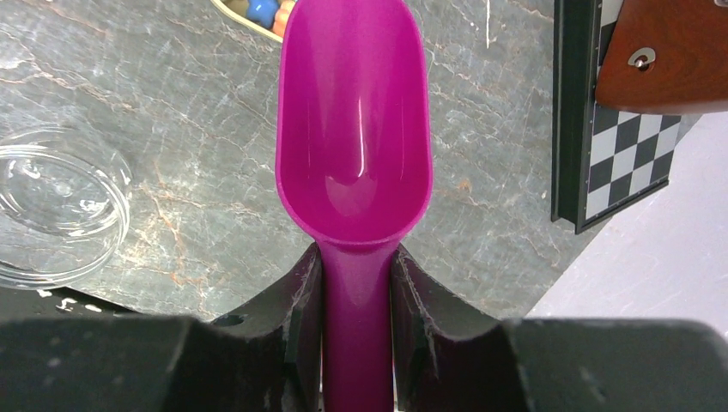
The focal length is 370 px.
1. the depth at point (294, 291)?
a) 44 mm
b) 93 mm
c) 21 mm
b
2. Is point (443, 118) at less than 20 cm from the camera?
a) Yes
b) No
b
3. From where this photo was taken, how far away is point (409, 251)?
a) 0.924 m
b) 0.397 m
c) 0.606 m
b
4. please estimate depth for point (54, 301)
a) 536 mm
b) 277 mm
b
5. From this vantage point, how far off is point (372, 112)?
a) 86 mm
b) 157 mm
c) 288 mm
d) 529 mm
b
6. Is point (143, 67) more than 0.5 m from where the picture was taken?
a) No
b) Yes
a
